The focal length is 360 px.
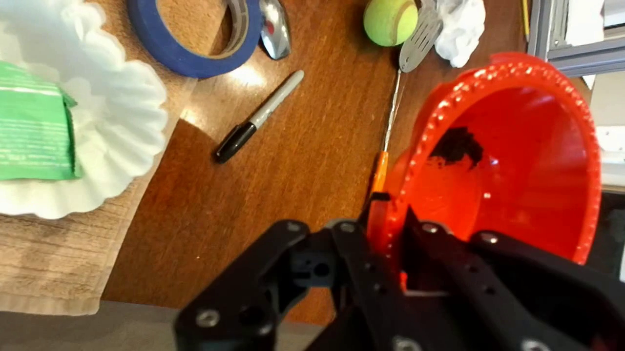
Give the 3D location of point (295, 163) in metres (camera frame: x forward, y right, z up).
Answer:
(0.404, -0.023, 0.015)

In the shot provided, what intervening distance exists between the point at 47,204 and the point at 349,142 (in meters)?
0.315

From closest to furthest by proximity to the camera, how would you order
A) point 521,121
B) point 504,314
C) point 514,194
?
point 504,314 → point 521,121 → point 514,194

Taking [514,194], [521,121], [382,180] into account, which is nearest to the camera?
[521,121]

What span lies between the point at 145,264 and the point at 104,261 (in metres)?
0.034

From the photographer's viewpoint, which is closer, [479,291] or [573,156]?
[479,291]

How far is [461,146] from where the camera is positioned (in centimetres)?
18.7

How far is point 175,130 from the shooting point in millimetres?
320

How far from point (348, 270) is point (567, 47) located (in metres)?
0.881

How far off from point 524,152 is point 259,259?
0.154 metres

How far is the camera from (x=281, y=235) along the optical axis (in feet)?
0.399

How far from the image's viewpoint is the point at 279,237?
0.120 m

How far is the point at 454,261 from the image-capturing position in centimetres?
10.1

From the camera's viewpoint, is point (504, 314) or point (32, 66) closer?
point (504, 314)

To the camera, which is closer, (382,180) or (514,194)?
(514,194)

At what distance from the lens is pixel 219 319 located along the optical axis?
8.3 centimetres

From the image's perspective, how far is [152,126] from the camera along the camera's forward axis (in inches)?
10.29

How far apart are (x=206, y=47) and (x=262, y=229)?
7.42 inches

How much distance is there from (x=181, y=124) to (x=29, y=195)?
128 millimetres

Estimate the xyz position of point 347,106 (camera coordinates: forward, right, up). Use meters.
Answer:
(0.446, 0.040, 0.088)

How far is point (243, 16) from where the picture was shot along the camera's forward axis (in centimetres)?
32.9

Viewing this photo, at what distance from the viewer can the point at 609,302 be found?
9.1cm

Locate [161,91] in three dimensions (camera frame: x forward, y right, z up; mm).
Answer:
(253, -109, 60)
